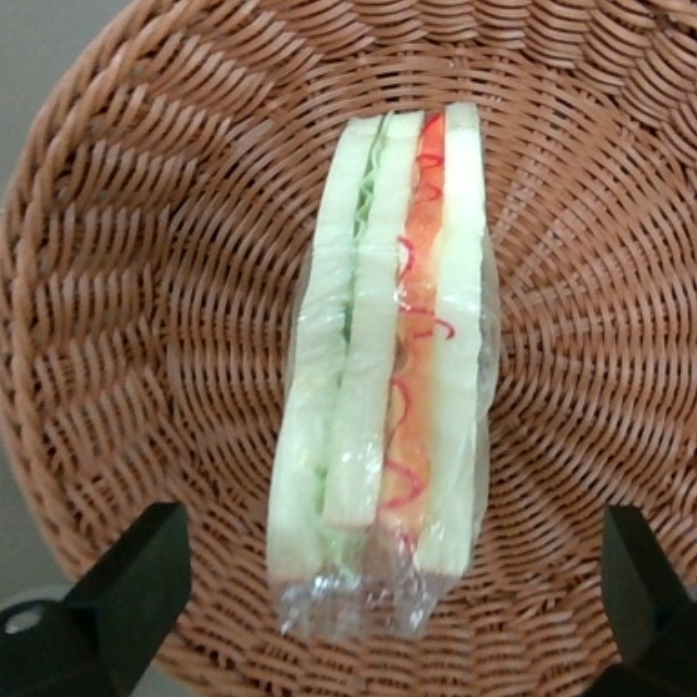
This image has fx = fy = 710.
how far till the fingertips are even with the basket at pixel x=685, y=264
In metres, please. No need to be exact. 0.11 metres.
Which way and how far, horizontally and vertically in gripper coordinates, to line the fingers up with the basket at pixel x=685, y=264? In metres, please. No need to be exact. 0.10 metres right, 0.05 metres up.
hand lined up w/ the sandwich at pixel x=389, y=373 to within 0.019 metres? No.
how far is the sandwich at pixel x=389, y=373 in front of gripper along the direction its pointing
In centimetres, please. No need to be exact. 2 centimetres.
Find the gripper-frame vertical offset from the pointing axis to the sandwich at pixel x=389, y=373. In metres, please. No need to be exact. 0.03 metres up.
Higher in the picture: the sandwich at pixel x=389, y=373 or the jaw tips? The sandwich at pixel x=389, y=373.
